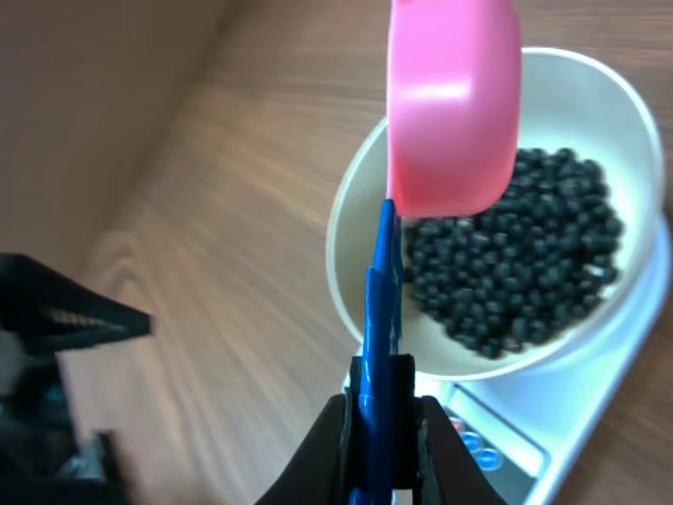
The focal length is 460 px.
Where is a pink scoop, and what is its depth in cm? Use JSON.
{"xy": [454, 41], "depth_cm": 11.5}
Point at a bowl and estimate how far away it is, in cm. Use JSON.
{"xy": [585, 114], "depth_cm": 22.5}
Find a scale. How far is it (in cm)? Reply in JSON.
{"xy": [526, 414], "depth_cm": 24.0}
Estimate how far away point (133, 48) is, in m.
0.753
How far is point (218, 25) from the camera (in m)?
0.813
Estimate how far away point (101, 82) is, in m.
0.746
